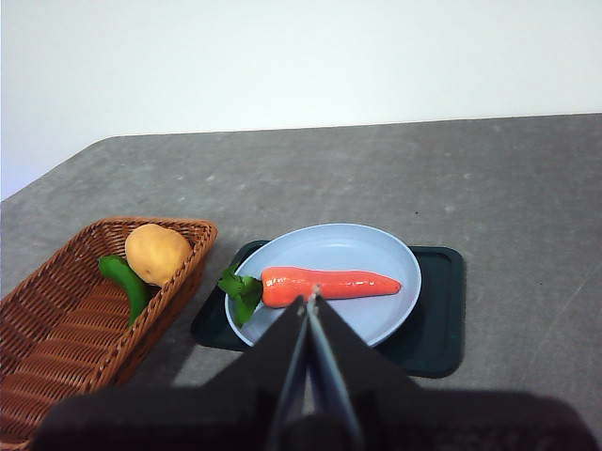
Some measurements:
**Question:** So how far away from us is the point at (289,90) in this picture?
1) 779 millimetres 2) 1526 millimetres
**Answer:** 1) 779 millimetres

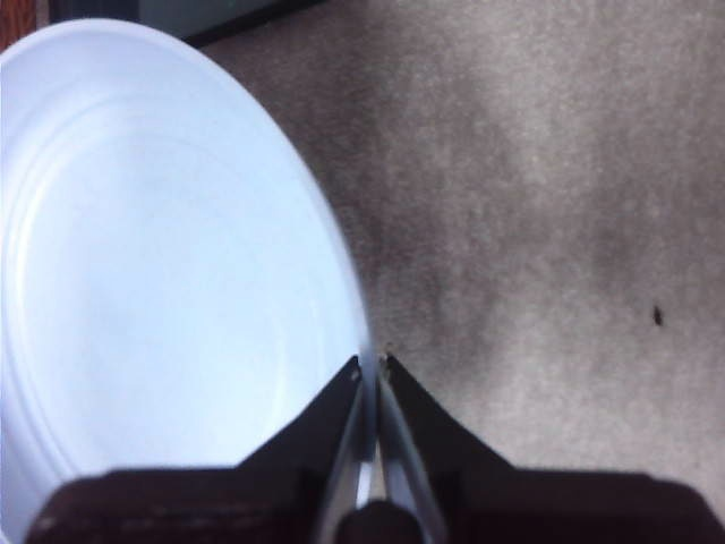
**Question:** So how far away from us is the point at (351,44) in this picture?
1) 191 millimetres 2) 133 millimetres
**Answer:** 1) 191 millimetres

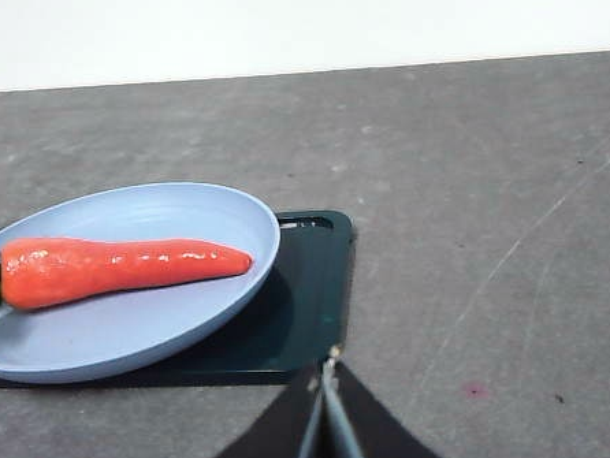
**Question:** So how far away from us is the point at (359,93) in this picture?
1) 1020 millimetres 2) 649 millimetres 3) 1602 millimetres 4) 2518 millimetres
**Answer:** 2) 649 millimetres

